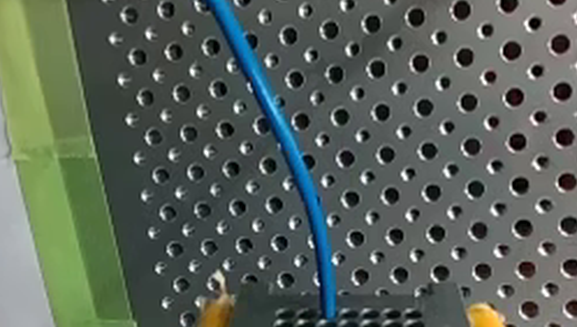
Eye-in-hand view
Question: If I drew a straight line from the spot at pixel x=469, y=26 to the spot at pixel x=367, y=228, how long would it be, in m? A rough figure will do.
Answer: 0.10 meters

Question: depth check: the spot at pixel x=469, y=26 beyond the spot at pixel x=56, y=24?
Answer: no

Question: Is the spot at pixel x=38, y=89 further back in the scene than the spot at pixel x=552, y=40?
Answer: yes

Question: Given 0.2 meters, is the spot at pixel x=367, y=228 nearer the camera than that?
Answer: no

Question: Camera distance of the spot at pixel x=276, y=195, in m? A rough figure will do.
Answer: 0.35 meters

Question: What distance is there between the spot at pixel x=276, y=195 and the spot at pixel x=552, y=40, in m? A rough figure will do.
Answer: 0.15 meters

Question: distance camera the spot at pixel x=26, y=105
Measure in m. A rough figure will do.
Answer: 0.39 meters

